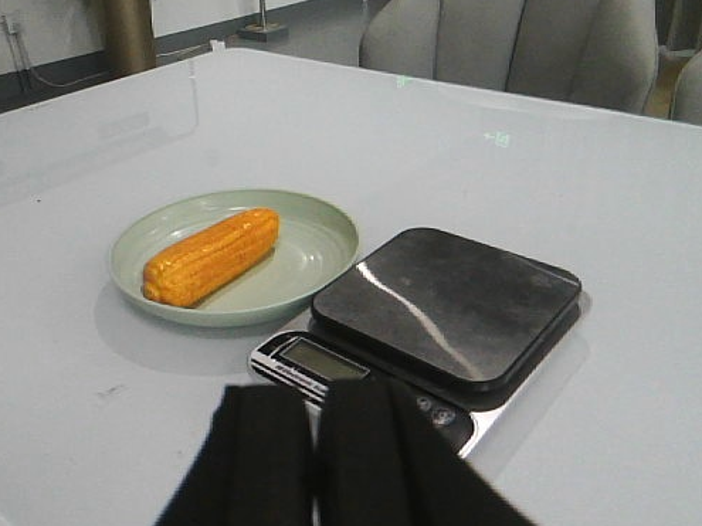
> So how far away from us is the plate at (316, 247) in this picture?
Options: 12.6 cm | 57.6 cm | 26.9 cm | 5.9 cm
57.6 cm
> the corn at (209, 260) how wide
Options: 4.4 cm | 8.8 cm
4.4 cm
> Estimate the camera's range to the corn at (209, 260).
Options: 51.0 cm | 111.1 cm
51.0 cm
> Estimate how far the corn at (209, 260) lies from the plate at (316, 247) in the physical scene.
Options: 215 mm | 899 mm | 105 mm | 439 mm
105 mm
